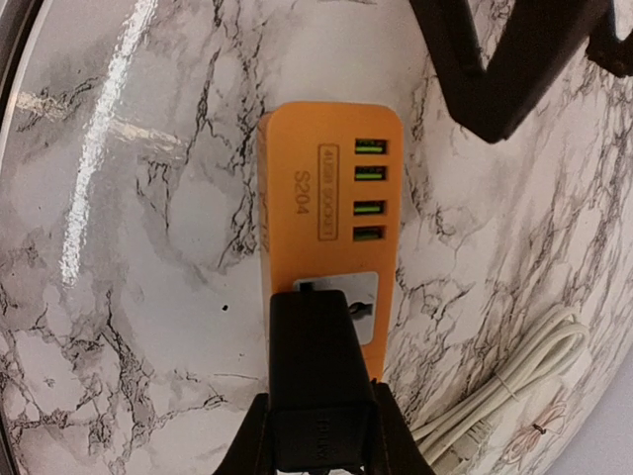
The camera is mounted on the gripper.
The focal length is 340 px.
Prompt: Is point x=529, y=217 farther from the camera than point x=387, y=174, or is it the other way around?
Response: point x=529, y=217

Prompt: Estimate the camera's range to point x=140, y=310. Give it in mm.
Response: 140

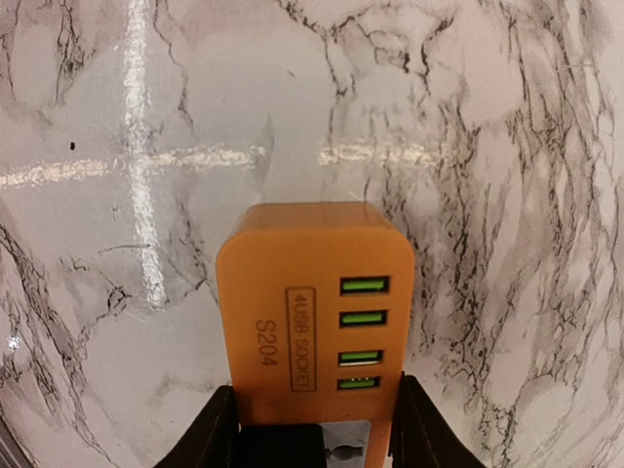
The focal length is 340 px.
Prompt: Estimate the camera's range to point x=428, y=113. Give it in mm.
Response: 100

